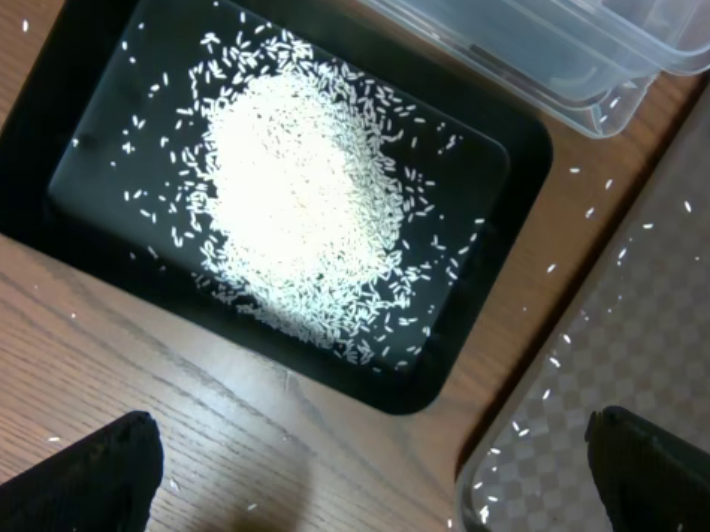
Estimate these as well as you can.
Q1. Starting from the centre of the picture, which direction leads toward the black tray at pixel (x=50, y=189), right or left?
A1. left

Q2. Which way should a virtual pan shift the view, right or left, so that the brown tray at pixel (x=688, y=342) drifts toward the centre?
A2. right

